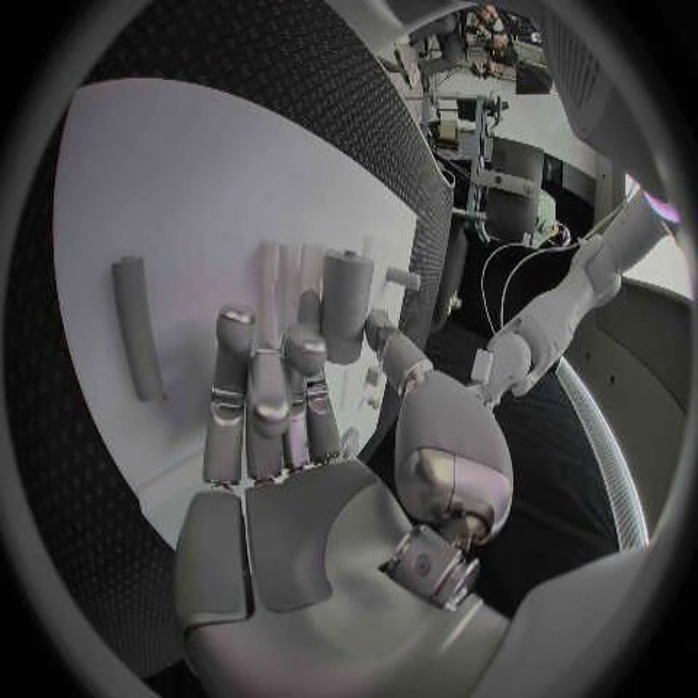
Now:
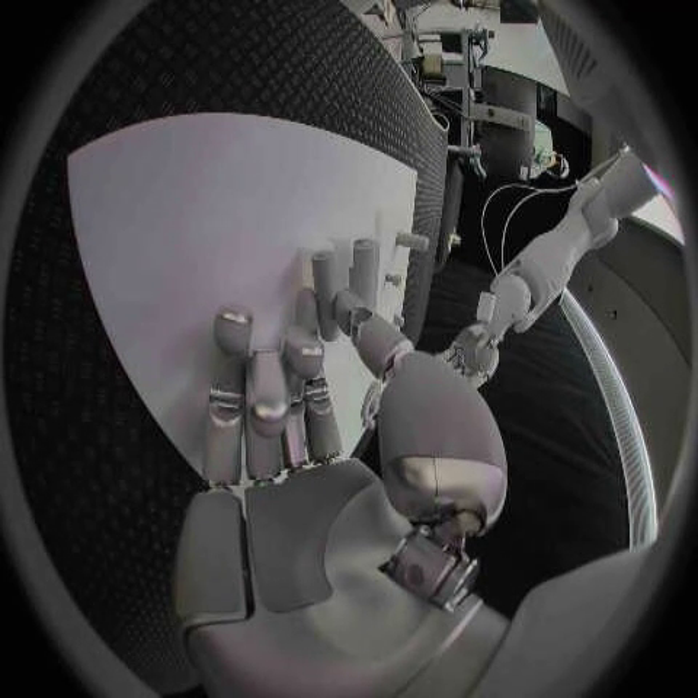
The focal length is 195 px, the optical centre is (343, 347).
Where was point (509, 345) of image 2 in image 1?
[505, 411]
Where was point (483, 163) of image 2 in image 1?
[488, 229]
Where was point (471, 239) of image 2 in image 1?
[472, 302]
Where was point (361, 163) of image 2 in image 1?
[358, 185]
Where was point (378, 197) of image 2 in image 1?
[374, 225]
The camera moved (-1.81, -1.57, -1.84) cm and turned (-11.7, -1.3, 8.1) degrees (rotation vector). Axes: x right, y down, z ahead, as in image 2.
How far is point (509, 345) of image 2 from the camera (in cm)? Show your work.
Match in image 1: (505, 411)
Lens distortion: too large to triangulate
Depth by eye: about 113.7 cm
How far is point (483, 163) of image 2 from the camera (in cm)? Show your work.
Match in image 1: (488, 229)
Lens distortion: too large to triangulate
Depth by eye: about 75.5 cm
